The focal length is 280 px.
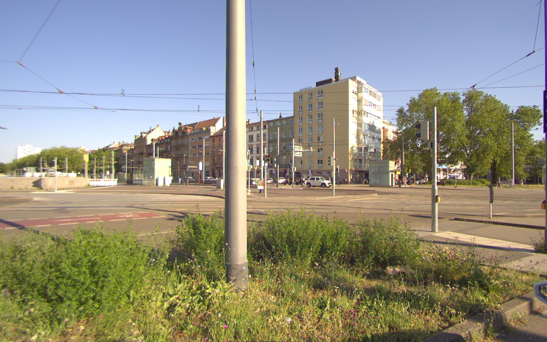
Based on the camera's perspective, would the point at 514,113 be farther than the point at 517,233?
Yes

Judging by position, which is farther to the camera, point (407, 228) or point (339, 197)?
point (339, 197)

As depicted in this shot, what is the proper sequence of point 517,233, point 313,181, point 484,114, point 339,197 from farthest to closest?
point 484,114 > point 313,181 > point 339,197 > point 517,233

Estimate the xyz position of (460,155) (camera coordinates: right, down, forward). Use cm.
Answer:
(3845, -355, 5845)

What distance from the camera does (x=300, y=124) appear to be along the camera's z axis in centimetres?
7158

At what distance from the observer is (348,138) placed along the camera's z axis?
208 feet

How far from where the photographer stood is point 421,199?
18140 millimetres

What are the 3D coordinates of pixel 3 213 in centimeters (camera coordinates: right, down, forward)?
(-1040, 149, 1071)

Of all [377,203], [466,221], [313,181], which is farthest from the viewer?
[313,181]

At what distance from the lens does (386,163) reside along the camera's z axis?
152 ft

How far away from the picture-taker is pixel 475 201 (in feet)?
55.7

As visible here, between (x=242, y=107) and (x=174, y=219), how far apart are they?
725 centimetres

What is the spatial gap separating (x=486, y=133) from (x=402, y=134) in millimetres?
15288

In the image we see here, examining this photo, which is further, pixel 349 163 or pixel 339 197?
pixel 349 163

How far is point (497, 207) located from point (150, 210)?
53.2ft

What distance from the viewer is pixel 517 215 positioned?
10.1m

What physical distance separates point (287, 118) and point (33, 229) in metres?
69.3

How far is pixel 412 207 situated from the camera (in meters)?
13.5

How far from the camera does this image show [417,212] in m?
11.7

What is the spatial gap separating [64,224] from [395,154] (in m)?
61.0

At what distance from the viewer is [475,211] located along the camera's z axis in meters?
11.8

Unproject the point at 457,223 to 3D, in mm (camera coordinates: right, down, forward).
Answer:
(5917, 1584, 9116)

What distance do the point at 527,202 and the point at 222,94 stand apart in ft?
64.7
